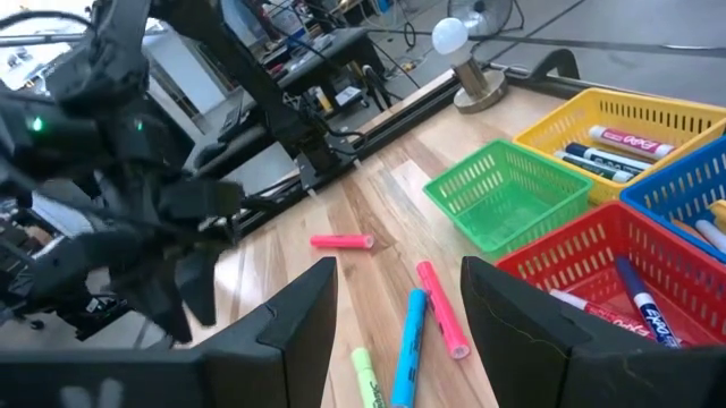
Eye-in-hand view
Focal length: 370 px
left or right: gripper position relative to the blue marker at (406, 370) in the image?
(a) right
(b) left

(b) left

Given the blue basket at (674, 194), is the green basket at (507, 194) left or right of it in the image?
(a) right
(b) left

(b) left

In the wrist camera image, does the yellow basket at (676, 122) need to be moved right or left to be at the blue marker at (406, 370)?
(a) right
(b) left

(b) left

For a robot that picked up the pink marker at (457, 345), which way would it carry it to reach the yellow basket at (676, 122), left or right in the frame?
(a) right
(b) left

(a) right

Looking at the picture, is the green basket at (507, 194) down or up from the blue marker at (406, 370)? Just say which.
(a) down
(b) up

(b) up

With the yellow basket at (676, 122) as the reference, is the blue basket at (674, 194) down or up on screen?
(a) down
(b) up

(a) down

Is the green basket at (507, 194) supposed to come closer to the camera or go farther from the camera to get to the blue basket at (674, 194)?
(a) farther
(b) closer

(b) closer

